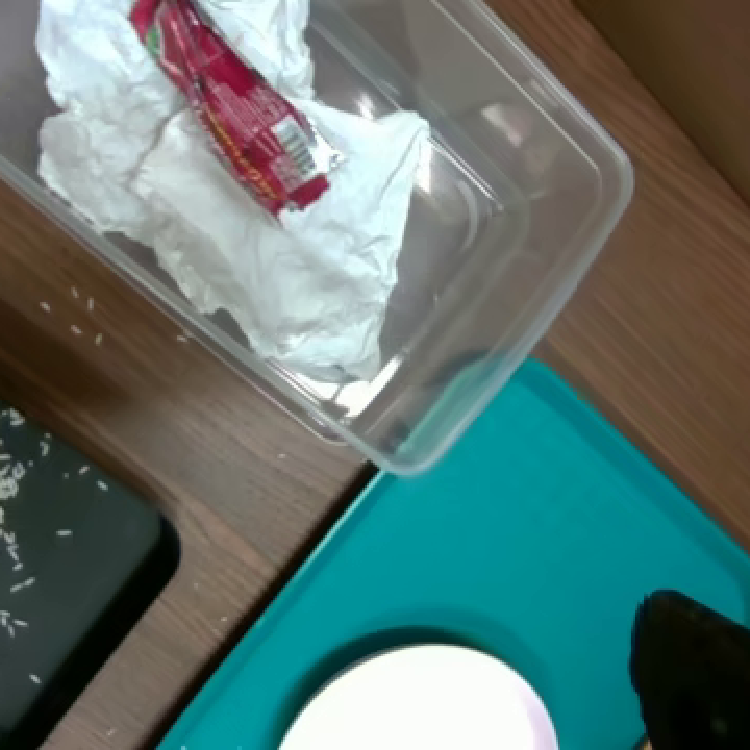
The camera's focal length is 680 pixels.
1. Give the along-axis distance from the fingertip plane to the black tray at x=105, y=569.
21.9 centimetres
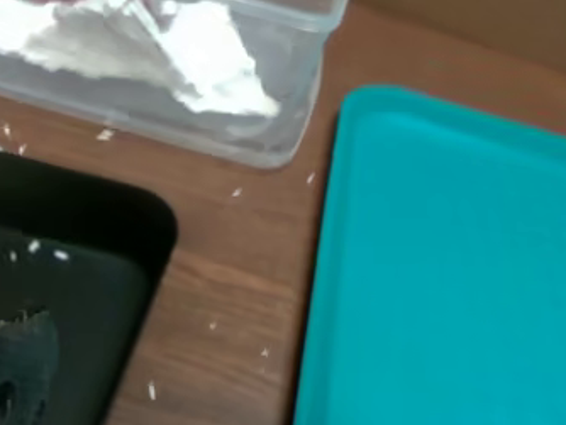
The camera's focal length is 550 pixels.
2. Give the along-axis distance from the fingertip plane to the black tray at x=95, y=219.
14.1 centimetres
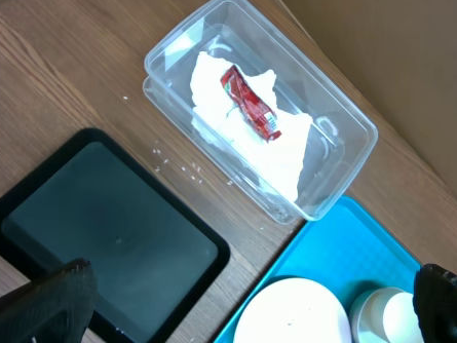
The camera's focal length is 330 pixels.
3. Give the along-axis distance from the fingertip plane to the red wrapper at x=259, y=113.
43.8 centimetres
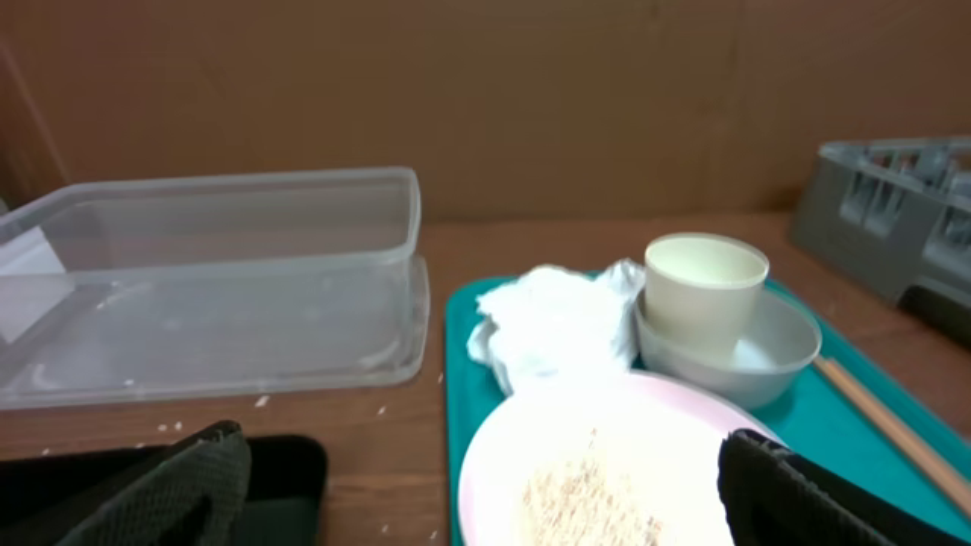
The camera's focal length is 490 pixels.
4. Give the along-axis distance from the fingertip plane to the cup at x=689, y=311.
20.3 centimetres
